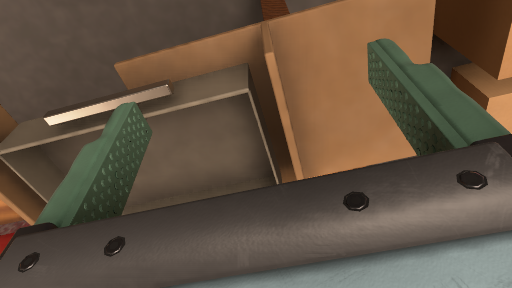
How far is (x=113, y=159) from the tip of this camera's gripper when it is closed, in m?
0.068

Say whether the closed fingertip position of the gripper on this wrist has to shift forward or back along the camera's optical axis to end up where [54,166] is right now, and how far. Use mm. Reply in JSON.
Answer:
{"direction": "forward", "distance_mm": 237}

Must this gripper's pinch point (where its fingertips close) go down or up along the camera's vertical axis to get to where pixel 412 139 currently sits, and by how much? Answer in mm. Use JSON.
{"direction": "down", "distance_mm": 24}

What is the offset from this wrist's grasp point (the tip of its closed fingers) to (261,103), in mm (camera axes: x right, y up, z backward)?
(9, 20, -204)

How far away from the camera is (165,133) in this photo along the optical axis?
365 mm

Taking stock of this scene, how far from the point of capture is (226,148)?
1.253 feet

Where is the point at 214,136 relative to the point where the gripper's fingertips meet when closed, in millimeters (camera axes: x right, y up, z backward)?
(-47, -17, -219)

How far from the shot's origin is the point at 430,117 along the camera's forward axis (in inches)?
3.58

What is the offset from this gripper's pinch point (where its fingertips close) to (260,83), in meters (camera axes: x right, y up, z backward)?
(0.007, 0.040, -0.188)

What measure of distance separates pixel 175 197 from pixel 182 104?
18.6 cm

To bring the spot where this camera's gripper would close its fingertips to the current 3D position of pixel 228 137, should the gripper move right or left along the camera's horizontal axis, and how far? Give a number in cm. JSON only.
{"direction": "left", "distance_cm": 3.0}

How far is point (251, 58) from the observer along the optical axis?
0.320 m

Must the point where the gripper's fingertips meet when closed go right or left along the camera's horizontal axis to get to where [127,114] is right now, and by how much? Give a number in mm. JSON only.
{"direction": "left", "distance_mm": 56}

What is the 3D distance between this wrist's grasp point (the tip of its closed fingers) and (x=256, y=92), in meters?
0.186

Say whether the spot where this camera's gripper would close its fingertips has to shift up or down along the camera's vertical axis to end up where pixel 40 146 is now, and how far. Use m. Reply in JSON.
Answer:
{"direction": "down", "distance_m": 0.028}

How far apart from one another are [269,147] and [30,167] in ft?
0.888

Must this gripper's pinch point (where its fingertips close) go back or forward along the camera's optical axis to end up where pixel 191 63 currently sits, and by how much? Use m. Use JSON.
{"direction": "forward", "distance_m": 0.171}

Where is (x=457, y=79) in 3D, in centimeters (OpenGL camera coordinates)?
(71.7, 22.9, -111.2)

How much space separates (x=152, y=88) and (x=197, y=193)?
0.185 m

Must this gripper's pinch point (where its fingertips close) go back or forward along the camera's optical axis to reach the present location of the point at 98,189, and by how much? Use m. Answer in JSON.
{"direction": "back", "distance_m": 0.040}
